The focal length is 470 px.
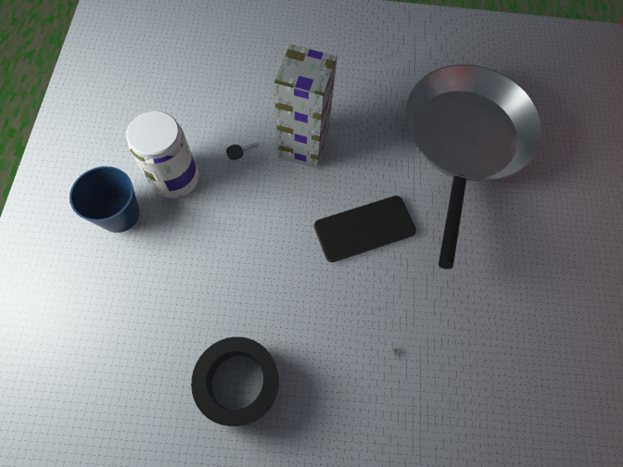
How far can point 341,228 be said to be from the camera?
2.528 feet

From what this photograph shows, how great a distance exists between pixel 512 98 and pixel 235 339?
64.4 cm

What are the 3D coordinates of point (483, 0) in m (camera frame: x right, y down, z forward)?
(0.797, -1.080, 2.182)

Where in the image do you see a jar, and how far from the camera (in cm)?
[162, 154], 67.1 cm

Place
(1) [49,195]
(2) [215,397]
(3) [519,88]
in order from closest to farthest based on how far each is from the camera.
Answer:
(2) [215,397], (1) [49,195], (3) [519,88]

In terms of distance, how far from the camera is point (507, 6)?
2.174m

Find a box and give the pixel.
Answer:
(303, 104)

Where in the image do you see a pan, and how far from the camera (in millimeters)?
(472, 132), 853 millimeters

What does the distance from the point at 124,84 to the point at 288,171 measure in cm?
34.8

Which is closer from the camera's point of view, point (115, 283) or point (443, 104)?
point (115, 283)

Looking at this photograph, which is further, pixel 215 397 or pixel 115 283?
pixel 115 283

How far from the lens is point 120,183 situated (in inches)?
29.46

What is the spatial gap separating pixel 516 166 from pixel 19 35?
2113mm

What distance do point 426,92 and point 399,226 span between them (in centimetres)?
27.1

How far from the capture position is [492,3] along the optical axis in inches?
85.71

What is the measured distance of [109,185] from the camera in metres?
0.756

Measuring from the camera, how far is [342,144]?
84.0 centimetres

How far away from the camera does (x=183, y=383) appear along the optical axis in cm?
68.3

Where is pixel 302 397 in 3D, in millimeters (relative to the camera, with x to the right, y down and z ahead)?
(-12, 234, 680)

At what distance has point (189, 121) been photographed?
84.7cm

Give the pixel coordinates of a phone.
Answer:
[364,228]
